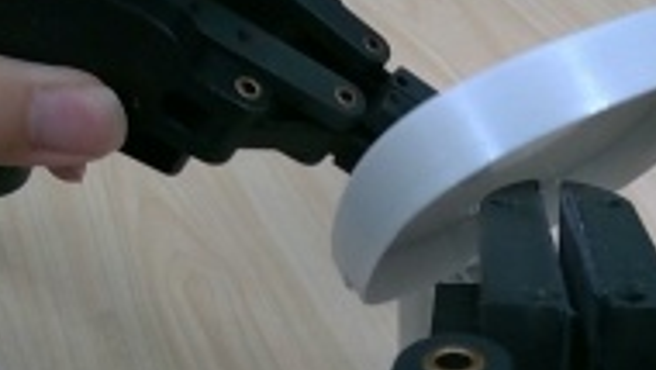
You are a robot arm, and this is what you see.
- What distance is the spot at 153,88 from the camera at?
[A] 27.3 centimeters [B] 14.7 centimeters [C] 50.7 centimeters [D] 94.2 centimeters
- [B]
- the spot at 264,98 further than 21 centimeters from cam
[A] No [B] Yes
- [A]
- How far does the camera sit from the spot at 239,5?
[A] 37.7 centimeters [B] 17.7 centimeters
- [B]
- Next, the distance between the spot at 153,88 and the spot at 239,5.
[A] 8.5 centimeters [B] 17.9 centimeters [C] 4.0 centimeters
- [C]
